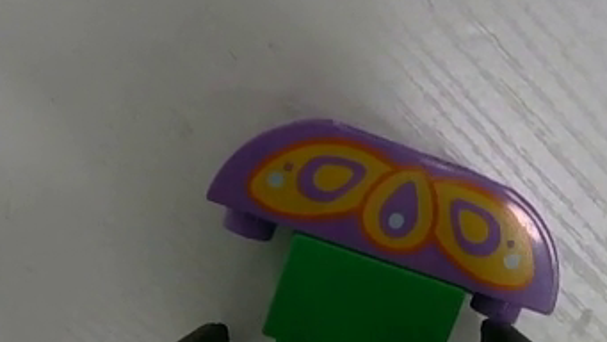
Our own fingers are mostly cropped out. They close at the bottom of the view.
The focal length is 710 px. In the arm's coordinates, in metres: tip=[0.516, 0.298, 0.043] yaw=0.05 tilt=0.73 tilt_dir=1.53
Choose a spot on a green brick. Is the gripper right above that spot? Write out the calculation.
Green brick: pixel (369, 312)
Going straight down, the gripper lands at: (354, 336)
Offset right in the image ≈ 0.002 m
Offset up in the image ≈ 0.009 m
Image right, in the arm's axes = (cos(yaw), sin(yaw)) = (cos(0.05), sin(0.05)) = (0.999, 0.050)
Image up, in the arm's axes = (-sin(yaw), cos(yaw)) = (-0.050, 0.999)
Move = offset right × image right + offset up × image up = 0.002 × (0.999, 0.050) + 0.009 × (-0.050, 0.999) = (0.002, 0.009) m
Target = tip + move = (0.516, 0.298) + (0.002, 0.009) = (0.518, 0.307) m
Distance to move = √(0.002² + 0.009²) = 0.009 m
Lined up (within 0.02 m)? 0.009 < 0.02, so yes
